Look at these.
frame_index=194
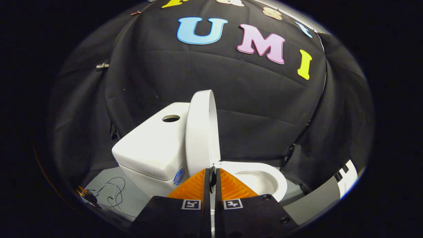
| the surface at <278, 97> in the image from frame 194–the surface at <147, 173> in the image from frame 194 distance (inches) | 35.0 |
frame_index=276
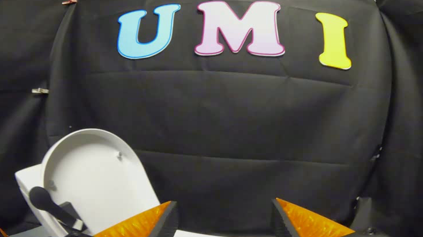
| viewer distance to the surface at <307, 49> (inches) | 26.2 |
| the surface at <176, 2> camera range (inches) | 29.1 |
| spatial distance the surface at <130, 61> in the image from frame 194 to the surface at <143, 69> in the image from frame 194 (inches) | 6.9 |
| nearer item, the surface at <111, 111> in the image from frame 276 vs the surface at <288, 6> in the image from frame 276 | surface at <288, 6> in the image from frame 276 |
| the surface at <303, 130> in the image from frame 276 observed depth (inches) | 27.6 |
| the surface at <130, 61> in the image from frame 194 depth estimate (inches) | 22.9 |
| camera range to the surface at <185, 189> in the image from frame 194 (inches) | 3.4 |
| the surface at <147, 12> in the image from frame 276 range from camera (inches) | 30.2 |
